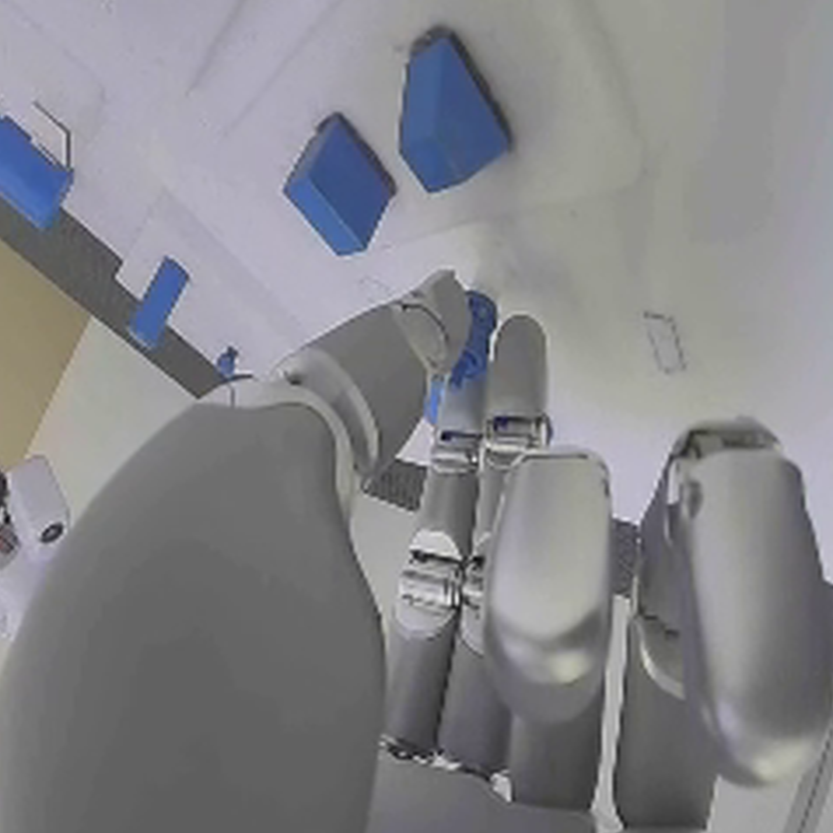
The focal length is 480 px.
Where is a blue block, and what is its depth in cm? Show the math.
Pixel: (453, 127)
Endpoints: (409, 61), (474, 174)
Span in the image = √((474 - 409)² + (174 - 61)²) = 130 px
Real span ≈ 2.1 cm
Depth = focal length · real span / span in the image = 480 · 2.1 / 130 = 7.8 cm
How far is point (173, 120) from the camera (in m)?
0.14
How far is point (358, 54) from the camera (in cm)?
8.4
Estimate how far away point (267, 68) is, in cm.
10.1
